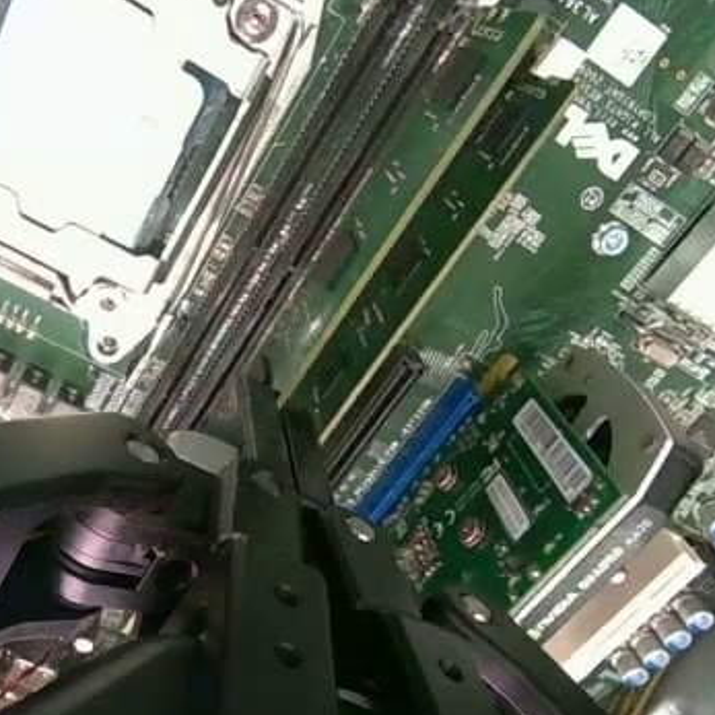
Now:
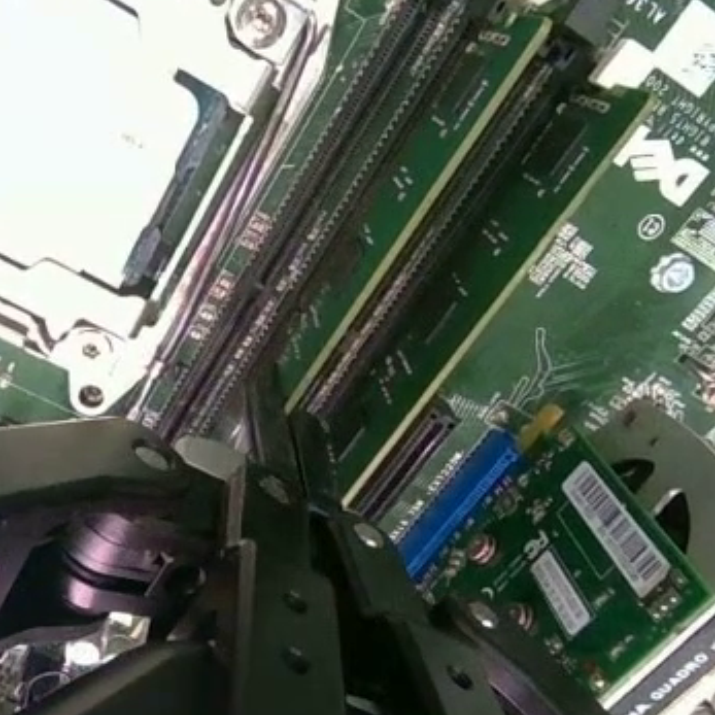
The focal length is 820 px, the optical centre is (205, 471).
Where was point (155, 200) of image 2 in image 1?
[165, 173]
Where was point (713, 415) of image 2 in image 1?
[650, 365]
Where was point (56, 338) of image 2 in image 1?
[78, 294]
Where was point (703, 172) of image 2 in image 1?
[634, 151]
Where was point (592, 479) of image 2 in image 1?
[536, 412]
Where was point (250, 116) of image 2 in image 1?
[247, 101]
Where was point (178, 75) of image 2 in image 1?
[186, 65]
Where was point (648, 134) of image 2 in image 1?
[586, 118]
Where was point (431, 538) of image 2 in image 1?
[404, 473]
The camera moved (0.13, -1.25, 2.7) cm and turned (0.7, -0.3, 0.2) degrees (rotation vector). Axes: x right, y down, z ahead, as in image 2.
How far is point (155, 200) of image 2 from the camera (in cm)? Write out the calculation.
Same point in image 1: (165, 173)
Lens distortion: small
Corrected for the turn = (165, 173) rotated by (-0.7, 0.3, -0.2) degrees = (168, 184)
Parallax in y = 184 − 200 = -16 px
Pixels from centre = 184 − 471 = -287 px
Depth = (focal length × move down − pixels from centre × move ahead) ÷ parallax = (820 × (-1.25) − (-287) × 2.7) ÷ (-16) = (-1025 − (-774.9)) ÷ (-16) = -250.1 ÷ (-16) = 15.6 cm
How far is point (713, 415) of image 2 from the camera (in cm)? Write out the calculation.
Same point in image 1: (650, 365)
Lens distortion: too large to triangulate
Depth by eye ≈ 18.3 cm
